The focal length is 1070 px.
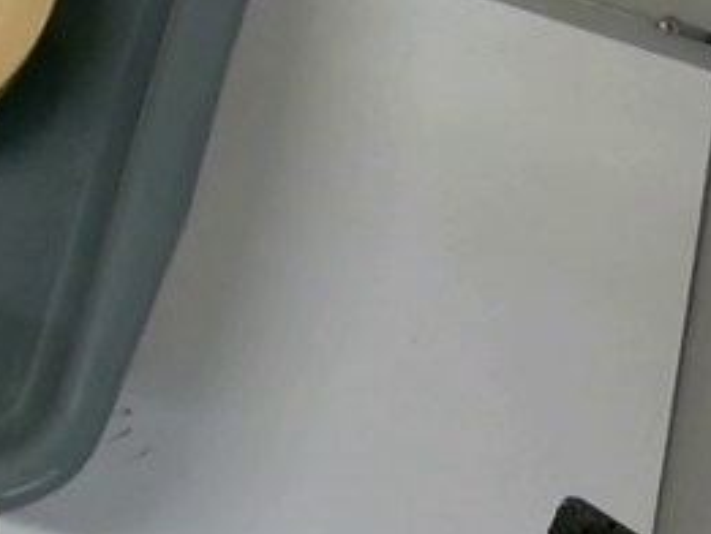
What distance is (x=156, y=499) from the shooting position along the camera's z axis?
52.3 cm

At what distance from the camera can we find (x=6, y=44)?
502mm

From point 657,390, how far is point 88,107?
0.346 meters

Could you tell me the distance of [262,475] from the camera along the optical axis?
539mm

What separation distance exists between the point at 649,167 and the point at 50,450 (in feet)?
1.316

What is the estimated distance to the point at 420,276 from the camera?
0.587 metres

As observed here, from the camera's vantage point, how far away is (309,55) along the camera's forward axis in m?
0.602

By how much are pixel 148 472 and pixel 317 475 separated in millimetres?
87

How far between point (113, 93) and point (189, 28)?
0.145 meters

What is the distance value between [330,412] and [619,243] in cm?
19.7

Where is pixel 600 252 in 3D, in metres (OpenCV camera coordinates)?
(0.138, -0.007, 0.617)

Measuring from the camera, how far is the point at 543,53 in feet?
2.096

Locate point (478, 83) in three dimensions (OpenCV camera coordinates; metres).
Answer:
(0.068, -0.102, 0.623)

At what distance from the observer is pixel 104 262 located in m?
0.403

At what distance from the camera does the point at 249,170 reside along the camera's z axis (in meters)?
0.578

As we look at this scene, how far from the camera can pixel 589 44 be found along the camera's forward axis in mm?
647

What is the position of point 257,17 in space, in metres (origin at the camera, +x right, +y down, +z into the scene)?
(-0.054, -0.135, 0.599)

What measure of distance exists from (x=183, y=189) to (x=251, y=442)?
0.174m
